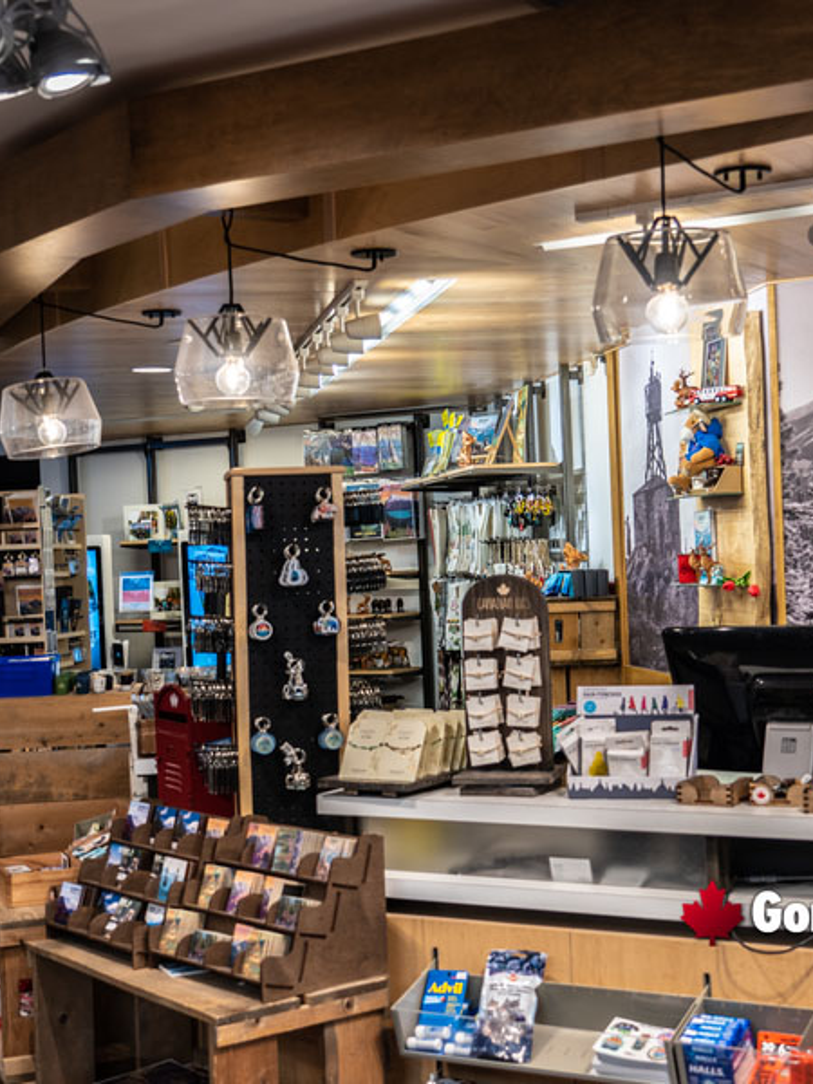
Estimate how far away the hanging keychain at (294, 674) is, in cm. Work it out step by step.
Edges: (290, 651), (288, 701)
Physical size ≈ 15.1 cm
Size in pixels = √((290 − 288)² + (701 − 651)²) = 50 px
Focal length ≈ 1470 px
Depth = focal length × physical size / size in pixels = 1470 × 15.1 / 50 = 443.9 cm
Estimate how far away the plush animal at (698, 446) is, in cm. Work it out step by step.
Edges: (700, 411), (678, 493)
Physical size ≈ 41.5 cm
Size in pixels = √((700 − 678)² + (493 − 411)²) = 85 px
Depth = focal length × physical size / size in pixels = 1470 × 41.5 / 85 = 717.7 cm
